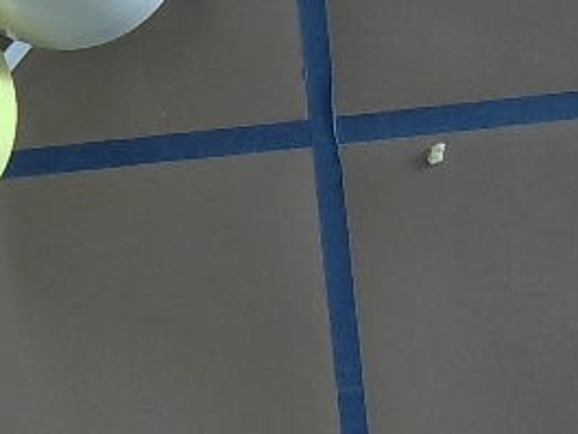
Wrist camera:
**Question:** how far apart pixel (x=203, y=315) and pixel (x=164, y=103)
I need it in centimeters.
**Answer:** 7.7 centimeters

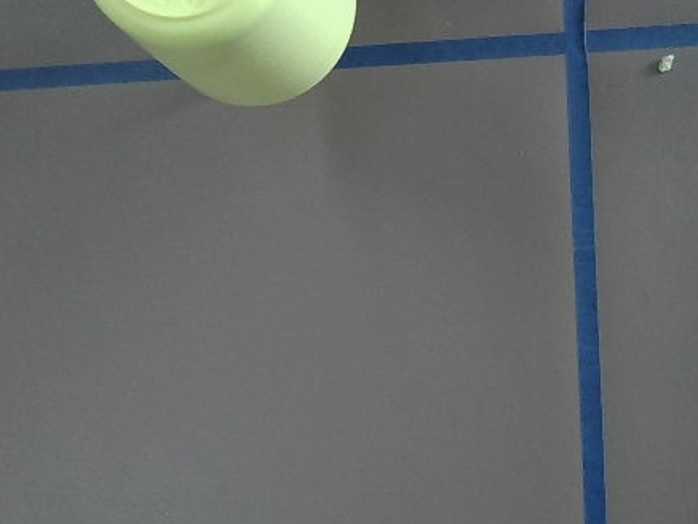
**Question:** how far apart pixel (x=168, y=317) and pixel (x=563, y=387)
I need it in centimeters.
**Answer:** 18.9 centimeters

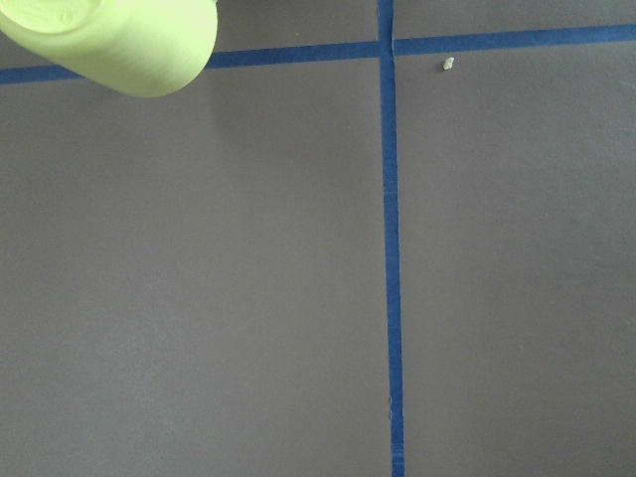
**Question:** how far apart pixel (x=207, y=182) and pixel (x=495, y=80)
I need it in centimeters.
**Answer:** 20.3 centimeters

